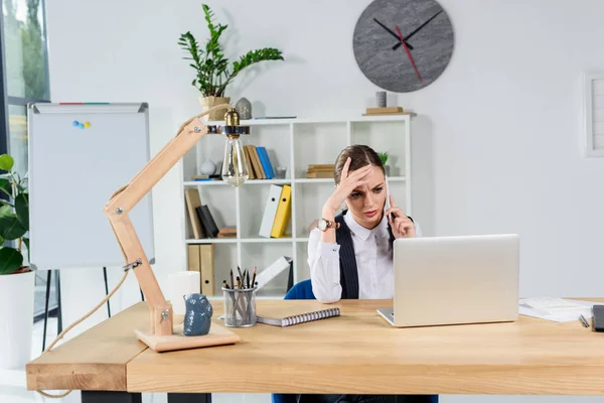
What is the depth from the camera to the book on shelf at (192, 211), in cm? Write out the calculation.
Edge pixels: (191, 188), (199, 238)
True size across the view ~ 33.1 cm
Apparent size = sqrt((199 - 191)**2 + (238 - 188)**2) = 51 px
Focal length ~ 720 px
Distance from the camera = focal length * true size / apparent size = 720 * 33.1 / 51 = 467.3 cm
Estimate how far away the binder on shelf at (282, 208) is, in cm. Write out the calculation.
Edge pixels: (289, 184), (277, 238)
True size across the view ~ 34.8 cm
Apparent size = sqrt((289 - 277)**2 + (238 - 184)**2) = 55 px
Distance from the camera = focal length * true size / apparent size = 720 * 34.8 / 55 = 455.6 cm
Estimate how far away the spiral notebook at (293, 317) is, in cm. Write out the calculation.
Edge pixels: (257, 322), (340, 312)
True size across the view ~ 26.2 cm
Apparent size = sqrt((340 - 257)**2 + (322 - 312)**2) = 84 px
Distance from the camera = focal length * true size / apparent size = 720 * 26.2 / 84 = 224.6 cm
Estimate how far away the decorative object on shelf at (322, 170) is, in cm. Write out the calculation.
Edge pixels: (307, 171), (334, 170)
True size across the view ~ 17.1 cm
Apparent size = sqrt((334 - 307)**2 + (171 - 170)**2) = 27 px
Distance from the camera = focal length * true size / apparent size = 720 * 17.1 / 27 = 456.0 cm
